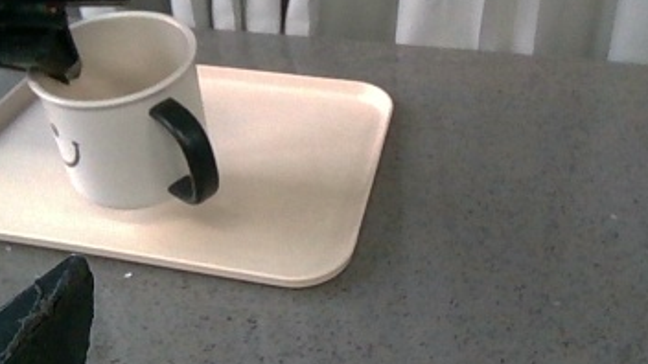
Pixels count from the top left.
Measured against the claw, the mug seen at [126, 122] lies left.
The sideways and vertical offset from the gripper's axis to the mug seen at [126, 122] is 5 in left and 5 in down.
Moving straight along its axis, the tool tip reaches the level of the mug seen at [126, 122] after 11 in.
